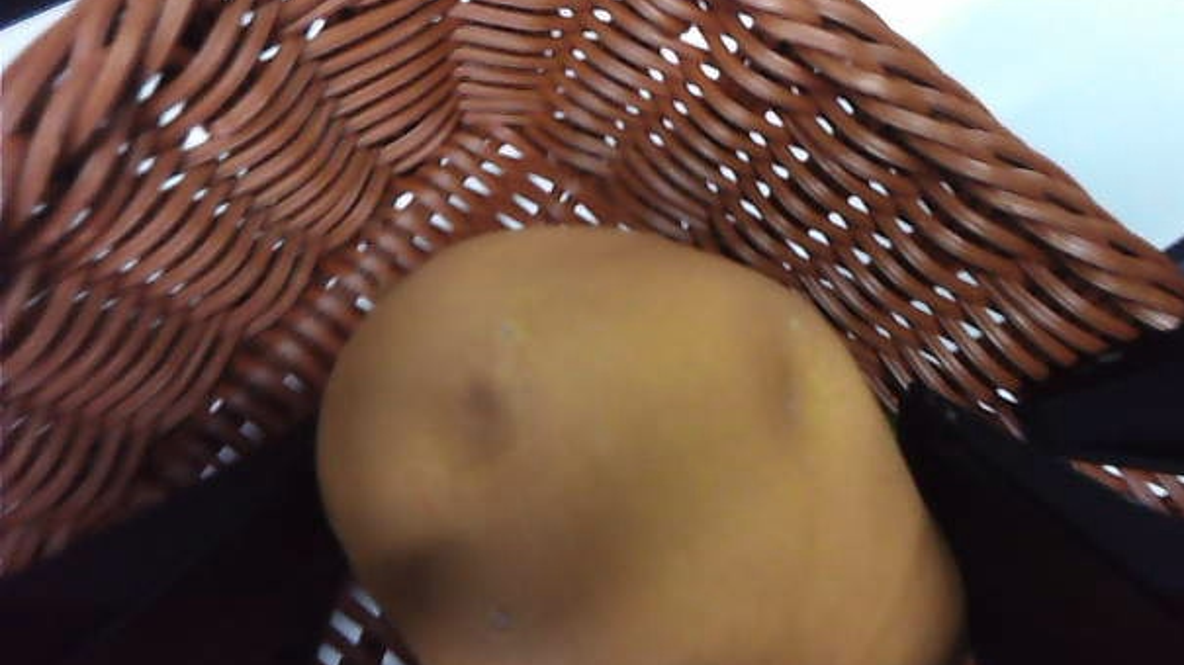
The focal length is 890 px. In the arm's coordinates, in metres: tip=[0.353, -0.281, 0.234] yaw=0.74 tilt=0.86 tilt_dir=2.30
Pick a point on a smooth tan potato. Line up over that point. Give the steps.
Smooth tan potato: pixel (635, 480)
Where the gripper would land: (640, 417)
Error right in the image ≈ -0.001 m
Error up in the image ≈ -0.021 m
Image right, in the arm's axes = (cos(yaw), sin(yaw)) = (cos(0.74), sin(0.74)) = (0.738, 0.674)
Image up, in the arm's axes = (-sin(yaw), cos(yaw)) = (-0.674, 0.738)
Move = error right * image right + error up * image up = -0.001 * (0.738, 0.674) + (-0.021) * (-0.674, 0.738) = (0.013, -0.016) m
Goal = tip + move = (0.353, -0.281) + (0.013, -0.016) = (0.366, -0.297) m
Distance to move = sqrt(0.013^2 + (-0.016)^2) = 0.021 m
Already lined up (within 0.02 m)? 0.021 >= 0.02, so no
